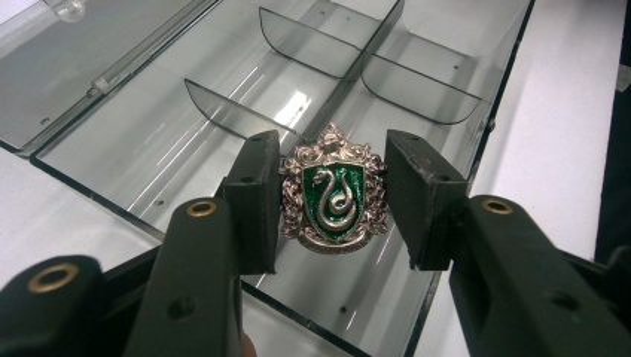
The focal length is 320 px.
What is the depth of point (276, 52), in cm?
18.4
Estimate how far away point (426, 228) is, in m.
0.07
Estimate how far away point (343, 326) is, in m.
0.12
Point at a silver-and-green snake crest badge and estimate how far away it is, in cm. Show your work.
Location: (334, 189)
Endpoints: (284, 190), (383, 187)
Size in pixels = √((383 - 284)² + (190 - 187)²) = 99 px
Real size ≈ 3.0 cm
Distance from the camera = focal length × real size / size in pixels = 320 × 3.0 / 99 = 9.7 cm
